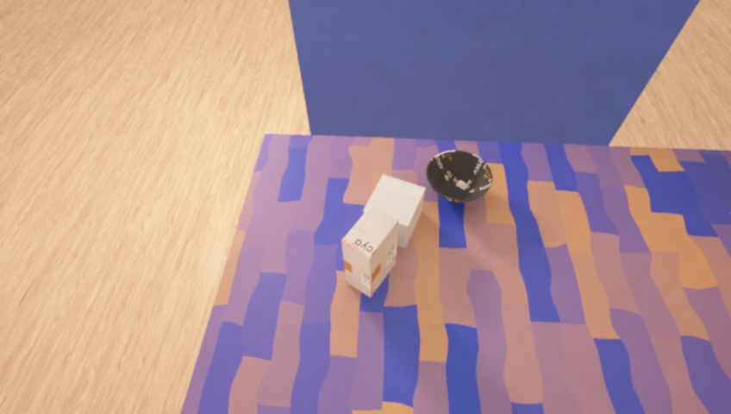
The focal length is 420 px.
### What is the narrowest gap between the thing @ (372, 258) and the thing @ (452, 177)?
108 mm.

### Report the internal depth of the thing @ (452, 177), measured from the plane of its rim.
36 mm.

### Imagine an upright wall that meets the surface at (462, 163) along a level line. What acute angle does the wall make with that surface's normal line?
55°.

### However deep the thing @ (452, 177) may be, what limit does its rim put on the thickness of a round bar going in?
93 mm.

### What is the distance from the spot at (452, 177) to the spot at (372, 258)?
244 mm.

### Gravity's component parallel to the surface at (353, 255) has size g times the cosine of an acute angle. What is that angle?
0°.

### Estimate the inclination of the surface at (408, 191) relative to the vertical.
90°.

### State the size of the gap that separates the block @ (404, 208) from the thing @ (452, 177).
17 mm.

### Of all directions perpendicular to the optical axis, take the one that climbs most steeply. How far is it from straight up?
54°.

